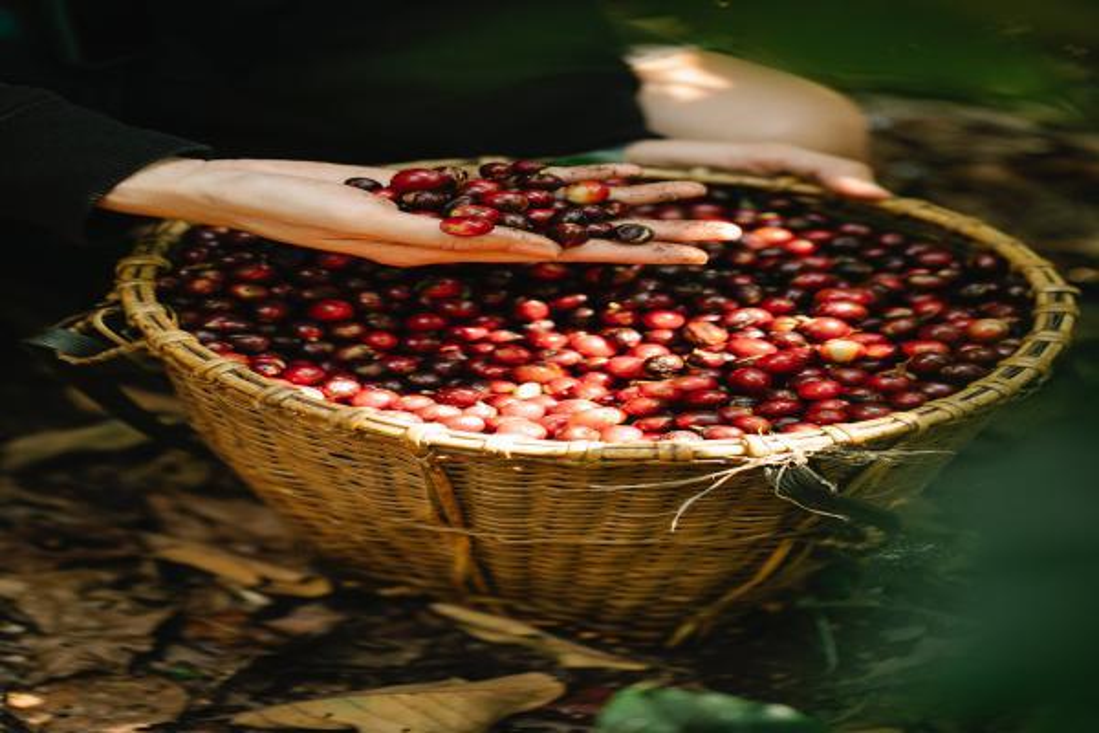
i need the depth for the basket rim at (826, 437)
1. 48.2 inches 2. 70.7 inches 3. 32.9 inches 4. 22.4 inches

4. 22.4 inches

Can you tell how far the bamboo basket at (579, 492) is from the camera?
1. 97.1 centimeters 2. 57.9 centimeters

2. 57.9 centimeters

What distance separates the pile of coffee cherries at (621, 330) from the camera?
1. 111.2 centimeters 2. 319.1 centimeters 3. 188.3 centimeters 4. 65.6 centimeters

4. 65.6 centimeters

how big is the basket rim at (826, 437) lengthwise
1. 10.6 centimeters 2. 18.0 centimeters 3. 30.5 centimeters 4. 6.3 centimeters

3. 30.5 centimeters

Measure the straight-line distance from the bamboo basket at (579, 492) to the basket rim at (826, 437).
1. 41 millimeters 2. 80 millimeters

2. 80 millimeters

